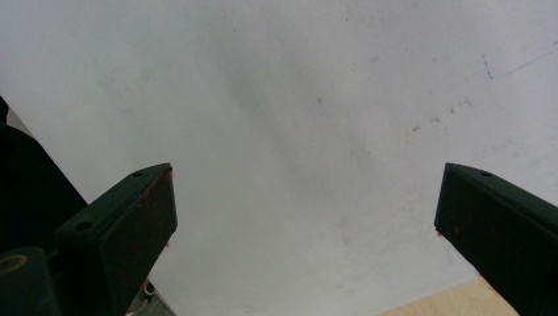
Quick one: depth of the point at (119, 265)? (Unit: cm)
It's roughly 6.3 centimeters from the lens.

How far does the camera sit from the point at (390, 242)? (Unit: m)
Around 0.207 meters.

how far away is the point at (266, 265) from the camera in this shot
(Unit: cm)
The camera is 22.6 centimeters from the point at (266, 265).

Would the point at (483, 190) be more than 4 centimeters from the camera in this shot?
Yes

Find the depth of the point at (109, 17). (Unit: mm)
Estimated at 175 millimeters.

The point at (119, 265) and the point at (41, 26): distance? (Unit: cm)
That's roughly 19.6 centimeters.

